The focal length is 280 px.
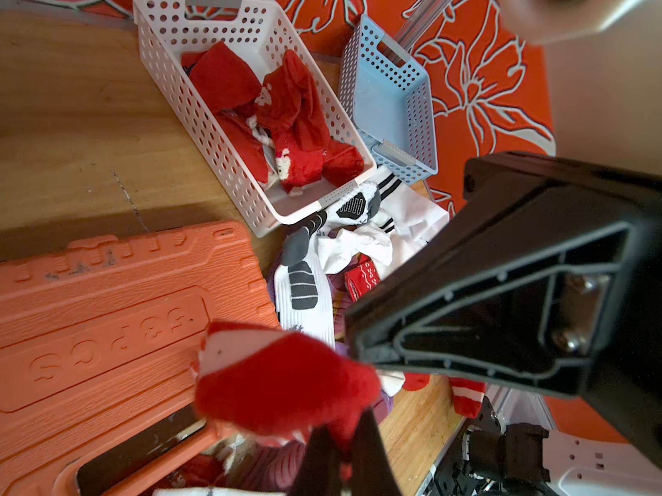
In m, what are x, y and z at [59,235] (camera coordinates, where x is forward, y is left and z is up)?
(0.278, 0.257, 0.011)

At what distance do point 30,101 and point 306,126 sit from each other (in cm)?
28.6

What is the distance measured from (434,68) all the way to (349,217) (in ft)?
1.538

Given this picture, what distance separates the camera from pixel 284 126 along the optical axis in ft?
1.138

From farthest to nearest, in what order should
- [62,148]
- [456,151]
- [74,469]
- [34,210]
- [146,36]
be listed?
1. [456,151]
2. [146,36]
3. [62,148]
4. [34,210]
5. [74,469]

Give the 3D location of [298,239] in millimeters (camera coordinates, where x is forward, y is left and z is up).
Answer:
(334, 37, 10)

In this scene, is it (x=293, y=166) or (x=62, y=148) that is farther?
(x=293, y=166)

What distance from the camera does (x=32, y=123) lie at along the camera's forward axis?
0.290 m

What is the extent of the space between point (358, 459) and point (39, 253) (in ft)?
1.116

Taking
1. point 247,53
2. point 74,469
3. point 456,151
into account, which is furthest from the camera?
point 456,151

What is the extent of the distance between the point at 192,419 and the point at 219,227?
183 millimetres

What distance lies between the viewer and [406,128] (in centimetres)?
64.9

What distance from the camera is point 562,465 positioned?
36.8cm

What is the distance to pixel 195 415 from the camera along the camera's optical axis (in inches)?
11.50

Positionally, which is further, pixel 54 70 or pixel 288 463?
pixel 54 70

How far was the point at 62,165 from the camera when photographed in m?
0.294

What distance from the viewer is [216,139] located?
32.4 centimetres

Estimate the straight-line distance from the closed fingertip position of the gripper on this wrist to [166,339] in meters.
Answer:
0.215

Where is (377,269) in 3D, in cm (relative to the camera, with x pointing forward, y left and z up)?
(44.6, -7.6, -3.2)

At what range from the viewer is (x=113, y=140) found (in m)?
0.325

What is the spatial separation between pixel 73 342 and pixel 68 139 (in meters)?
0.207

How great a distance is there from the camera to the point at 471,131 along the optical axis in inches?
24.71

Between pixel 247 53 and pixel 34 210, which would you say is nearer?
pixel 34 210

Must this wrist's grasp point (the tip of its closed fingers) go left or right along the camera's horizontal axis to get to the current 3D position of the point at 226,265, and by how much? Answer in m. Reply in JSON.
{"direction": "left", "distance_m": 0.113}

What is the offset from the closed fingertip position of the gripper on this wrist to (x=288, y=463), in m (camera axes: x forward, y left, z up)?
(0.178, 0.045, -0.145)

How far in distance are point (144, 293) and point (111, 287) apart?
0.023 meters

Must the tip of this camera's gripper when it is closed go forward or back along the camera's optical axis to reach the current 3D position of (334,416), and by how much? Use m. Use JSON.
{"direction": "back", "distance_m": 0.018}
